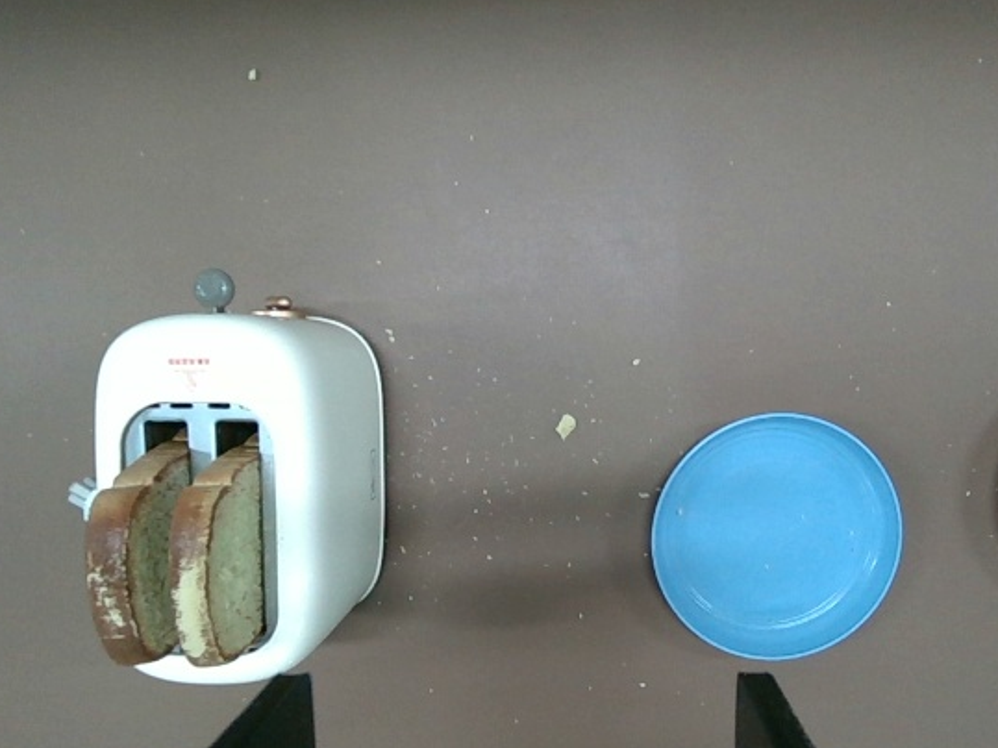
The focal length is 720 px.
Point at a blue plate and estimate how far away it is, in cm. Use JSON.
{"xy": [778, 534], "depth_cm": 57.9}
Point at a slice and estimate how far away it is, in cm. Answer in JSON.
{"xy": [128, 524], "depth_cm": 35.0}
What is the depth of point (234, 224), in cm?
55.5
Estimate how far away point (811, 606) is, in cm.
58.4
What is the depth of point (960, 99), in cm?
55.1
